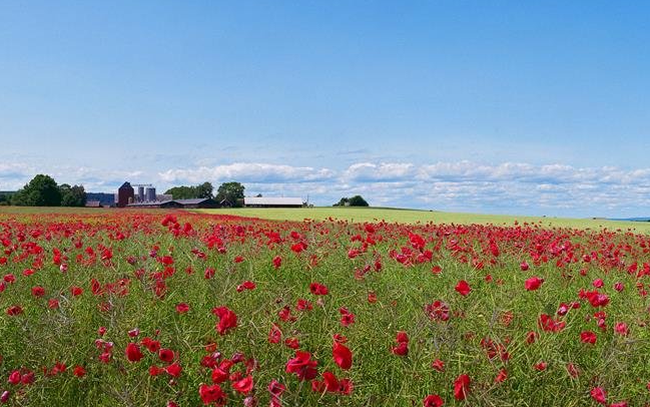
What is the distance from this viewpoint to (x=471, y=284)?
5133 millimetres

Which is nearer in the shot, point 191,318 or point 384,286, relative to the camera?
point 191,318

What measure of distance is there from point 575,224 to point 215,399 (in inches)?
986

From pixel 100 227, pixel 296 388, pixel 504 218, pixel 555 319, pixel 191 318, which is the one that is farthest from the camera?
pixel 504 218

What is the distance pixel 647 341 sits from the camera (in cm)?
334

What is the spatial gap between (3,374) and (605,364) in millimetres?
3167

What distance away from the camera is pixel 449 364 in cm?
271

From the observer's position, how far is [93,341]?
345 cm

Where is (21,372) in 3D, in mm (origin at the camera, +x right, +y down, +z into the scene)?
(-1640, 916, 3301)

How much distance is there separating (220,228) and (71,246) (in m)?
2.22

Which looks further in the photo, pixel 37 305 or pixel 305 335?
pixel 37 305

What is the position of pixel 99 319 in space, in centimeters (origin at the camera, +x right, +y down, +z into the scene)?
(-153, 79, 413)

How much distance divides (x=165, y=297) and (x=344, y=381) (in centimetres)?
267

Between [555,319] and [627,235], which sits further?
[627,235]

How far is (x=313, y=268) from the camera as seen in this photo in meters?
5.78

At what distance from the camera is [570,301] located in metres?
4.73

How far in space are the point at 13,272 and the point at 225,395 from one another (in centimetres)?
480

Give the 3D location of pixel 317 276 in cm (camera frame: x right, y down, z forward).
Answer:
(-6, 67, 553)

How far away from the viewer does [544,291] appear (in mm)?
4664

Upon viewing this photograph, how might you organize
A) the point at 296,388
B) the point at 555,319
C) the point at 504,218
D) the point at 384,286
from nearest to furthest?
the point at 296,388
the point at 555,319
the point at 384,286
the point at 504,218

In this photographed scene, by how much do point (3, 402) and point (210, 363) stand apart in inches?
47.7

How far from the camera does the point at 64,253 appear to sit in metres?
7.09

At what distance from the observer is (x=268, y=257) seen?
6589 millimetres
